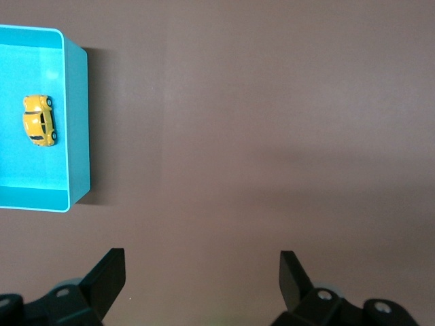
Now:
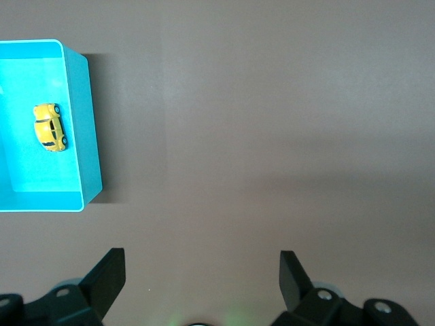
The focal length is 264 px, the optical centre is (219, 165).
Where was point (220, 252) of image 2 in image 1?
[208, 263]
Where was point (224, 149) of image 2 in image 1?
[221, 158]
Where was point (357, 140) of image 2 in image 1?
[354, 160]
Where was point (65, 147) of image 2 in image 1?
[54, 143]
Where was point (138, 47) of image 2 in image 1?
[142, 46]
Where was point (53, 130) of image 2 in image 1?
[43, 124]
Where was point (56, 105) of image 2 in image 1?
[48, 98]
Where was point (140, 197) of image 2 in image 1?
[129, 201]
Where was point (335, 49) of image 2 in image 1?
[339, 69]
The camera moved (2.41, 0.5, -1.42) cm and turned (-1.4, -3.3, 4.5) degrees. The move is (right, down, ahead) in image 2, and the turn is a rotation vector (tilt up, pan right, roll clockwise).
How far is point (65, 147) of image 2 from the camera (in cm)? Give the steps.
Match in image 1: (54, 143)
Lens distortion: small
Corrected for the turn = (54, 143) rotated by (1.4, 3.3, -4.5) degrees = (73, 149)
Shift in x = 73 - 65 = 8 px, too small to triangulate
Depth ≈ 59.2 cm
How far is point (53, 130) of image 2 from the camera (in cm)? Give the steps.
Match in image 1: (43, 124)
Lens distortion: small
Corrected for the turn = (43, 124) rotated by (1.4, 3.3, -4.5) degrees = (61, 132)
Shift in x = 61 - 53 = 8 px, too small to triangulate
Depth ≈ 55.9 cm
